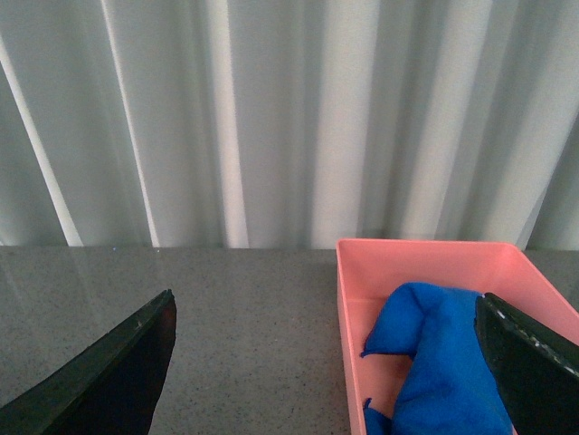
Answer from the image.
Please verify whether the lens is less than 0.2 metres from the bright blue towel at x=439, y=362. No.
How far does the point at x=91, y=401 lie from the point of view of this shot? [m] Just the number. 0.066
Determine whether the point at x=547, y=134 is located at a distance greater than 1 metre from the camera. No.
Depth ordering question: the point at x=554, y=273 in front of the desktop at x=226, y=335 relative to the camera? No.
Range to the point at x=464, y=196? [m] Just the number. 0.664
